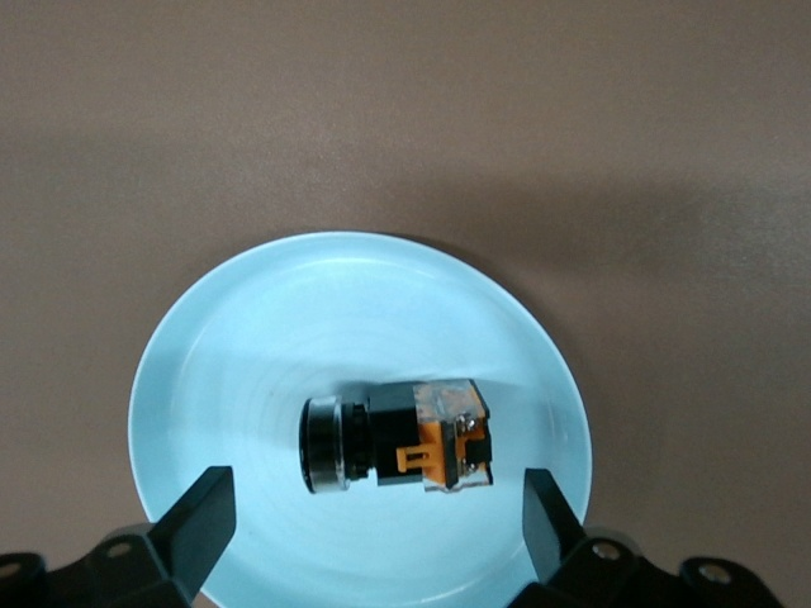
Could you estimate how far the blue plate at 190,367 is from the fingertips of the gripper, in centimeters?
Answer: 9.6
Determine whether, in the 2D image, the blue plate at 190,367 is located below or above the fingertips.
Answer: Above.
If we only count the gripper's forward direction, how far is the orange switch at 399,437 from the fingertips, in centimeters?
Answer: 0.7
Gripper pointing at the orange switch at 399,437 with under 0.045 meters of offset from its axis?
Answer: Yes.
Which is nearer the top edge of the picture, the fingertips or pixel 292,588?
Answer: The fingertips.
